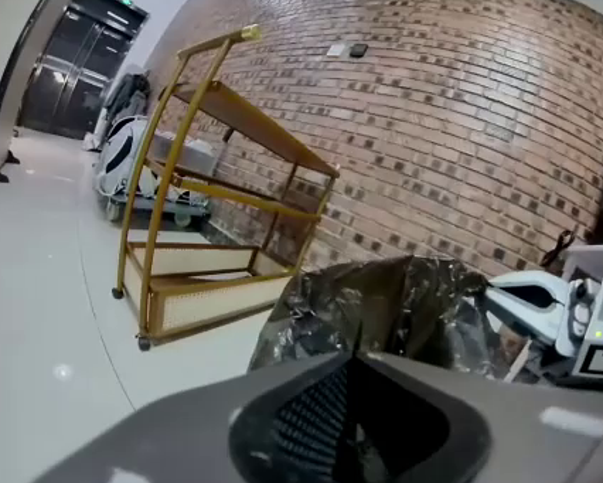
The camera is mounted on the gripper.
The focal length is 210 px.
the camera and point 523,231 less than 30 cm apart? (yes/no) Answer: No
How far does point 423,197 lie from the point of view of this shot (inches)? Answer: 30.4 in
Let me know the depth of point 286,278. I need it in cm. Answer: 95.2 cm
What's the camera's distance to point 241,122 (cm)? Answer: 62.5 cm
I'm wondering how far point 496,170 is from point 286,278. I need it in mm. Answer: 1002 mm
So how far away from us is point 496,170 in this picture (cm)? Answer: 61.0 cm
